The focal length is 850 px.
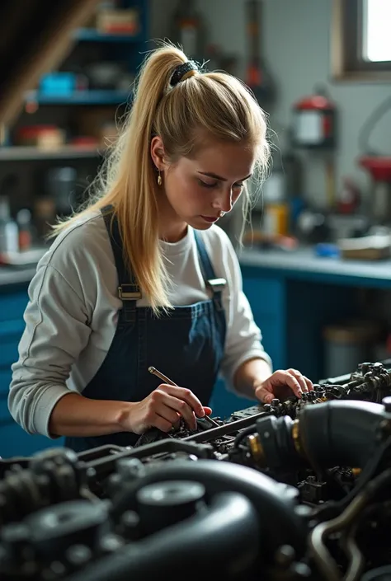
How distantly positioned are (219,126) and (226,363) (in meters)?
0.58

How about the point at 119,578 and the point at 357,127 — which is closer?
the point at 119,578

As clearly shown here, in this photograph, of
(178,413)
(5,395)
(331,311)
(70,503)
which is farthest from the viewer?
(331,311)

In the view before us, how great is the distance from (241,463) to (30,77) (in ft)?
2.07

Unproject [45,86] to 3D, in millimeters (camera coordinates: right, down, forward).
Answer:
(-687, -938, 3883)

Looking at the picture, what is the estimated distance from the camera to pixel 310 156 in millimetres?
4105

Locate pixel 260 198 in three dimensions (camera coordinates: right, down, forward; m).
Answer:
(0.31, -0.45, 4.09)

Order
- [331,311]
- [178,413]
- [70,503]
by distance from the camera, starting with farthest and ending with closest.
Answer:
[331,311]
[178,413]
[70,503]

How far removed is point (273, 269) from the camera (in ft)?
11.3

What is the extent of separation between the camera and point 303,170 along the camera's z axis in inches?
163

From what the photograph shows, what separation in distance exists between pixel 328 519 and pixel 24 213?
3215 mm

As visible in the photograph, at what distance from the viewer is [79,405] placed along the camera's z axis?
1.51m

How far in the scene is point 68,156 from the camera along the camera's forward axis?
428 cm

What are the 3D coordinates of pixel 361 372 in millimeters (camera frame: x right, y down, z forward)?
(259, 129, 1321)

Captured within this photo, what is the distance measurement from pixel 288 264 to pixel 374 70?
1.09m

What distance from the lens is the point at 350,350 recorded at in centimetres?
364

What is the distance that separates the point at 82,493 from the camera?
0.87 metres

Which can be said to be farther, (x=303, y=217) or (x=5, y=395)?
(x=303, y=217)

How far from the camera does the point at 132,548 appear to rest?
688mm

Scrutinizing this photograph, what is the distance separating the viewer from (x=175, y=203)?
1.66 m

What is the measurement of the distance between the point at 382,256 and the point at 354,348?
447 mm

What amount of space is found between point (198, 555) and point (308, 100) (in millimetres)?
3447

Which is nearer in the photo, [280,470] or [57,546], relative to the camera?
[57,546]
